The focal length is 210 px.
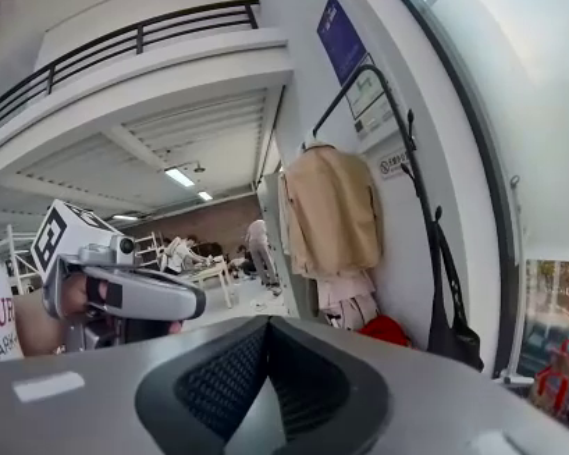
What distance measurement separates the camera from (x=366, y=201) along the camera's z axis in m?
1.153

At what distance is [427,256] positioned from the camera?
2.918ft

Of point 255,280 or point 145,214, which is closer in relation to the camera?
point 255,280

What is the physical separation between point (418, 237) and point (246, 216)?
19.064 feet

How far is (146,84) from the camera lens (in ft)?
4.661

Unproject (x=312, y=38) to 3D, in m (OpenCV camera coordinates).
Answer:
(0.215, -1.346, 1.175)

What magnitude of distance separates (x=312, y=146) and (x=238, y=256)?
18.319 feet

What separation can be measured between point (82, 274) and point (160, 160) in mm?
3926

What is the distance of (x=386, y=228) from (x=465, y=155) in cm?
59.0

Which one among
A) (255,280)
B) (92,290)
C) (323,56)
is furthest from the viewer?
(255,280)

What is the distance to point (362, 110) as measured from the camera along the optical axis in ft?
3.231

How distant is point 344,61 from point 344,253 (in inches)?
42.98

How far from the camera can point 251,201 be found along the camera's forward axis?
21.209 feet

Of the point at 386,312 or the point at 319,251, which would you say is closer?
the point at 319,251

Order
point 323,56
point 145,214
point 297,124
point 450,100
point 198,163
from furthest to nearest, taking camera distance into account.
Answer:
1. point 145,214
2. point 198,163
3. point 297,124
4. point 323,56
5. point 450,100

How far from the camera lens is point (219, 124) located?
2.833m

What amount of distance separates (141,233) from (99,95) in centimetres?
601.1

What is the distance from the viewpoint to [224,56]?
1567mm

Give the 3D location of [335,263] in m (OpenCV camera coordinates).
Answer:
(0.286, 0.203, 1.154)

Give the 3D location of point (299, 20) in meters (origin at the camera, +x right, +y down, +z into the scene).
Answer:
(0.139, -1.612, 1.214)

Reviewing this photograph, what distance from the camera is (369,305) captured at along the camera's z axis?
134.3 centimetres

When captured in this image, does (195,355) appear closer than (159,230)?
Yes

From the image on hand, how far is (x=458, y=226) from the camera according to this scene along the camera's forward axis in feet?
2.179
